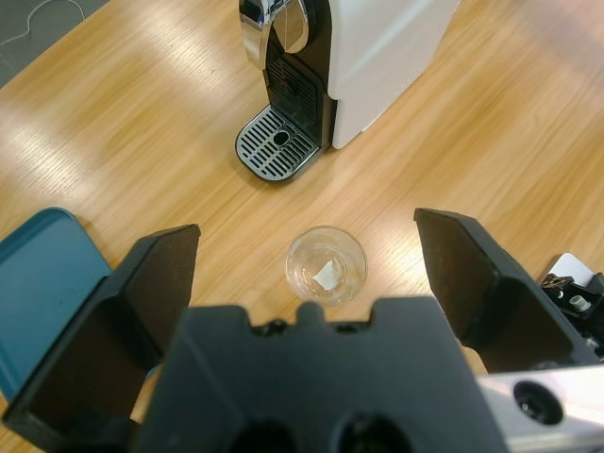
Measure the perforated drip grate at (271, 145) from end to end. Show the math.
Real size ≈ 8.3 cm
Opposite edges: (248, 123), (298, 170)
Size in the image = sqrt((298 - 248)^2 + (170 - 123)^2) = 69 px
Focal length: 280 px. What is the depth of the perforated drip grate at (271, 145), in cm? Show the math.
Depth = focal length * real size / size in the image = 280 * 8.3 / 69 = 33.7 cm
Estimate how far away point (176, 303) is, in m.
0.10
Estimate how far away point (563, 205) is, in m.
0.34
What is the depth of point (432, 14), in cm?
25.7
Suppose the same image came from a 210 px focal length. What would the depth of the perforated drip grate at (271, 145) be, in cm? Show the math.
Depth = focal length * real size / size in the image = 210 * 8.3 / 69 = 25.3 cm
